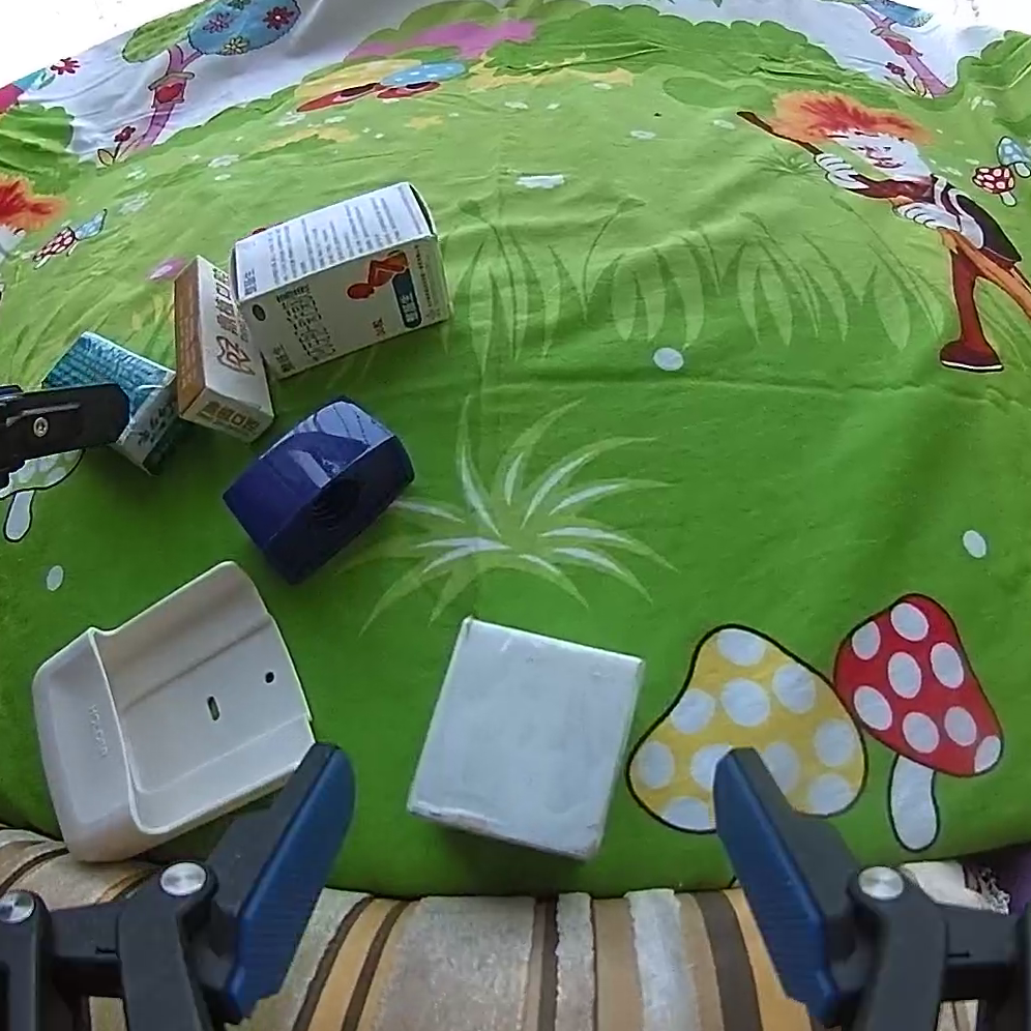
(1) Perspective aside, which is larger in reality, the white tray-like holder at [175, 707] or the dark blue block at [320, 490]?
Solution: The white tray-like holder
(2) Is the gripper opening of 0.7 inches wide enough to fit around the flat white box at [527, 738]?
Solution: No
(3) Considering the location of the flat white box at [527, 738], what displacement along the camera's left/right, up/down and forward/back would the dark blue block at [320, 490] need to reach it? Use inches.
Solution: 2.2 inches to the right, then 2.2 inches down, then 1.3 inches back
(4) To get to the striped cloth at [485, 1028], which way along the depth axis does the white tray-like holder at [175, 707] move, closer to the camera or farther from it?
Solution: Closer
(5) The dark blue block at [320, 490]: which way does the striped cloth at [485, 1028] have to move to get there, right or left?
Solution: Left
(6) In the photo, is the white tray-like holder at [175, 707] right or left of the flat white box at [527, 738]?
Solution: Left
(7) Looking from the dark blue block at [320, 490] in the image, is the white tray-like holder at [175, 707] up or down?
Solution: Down
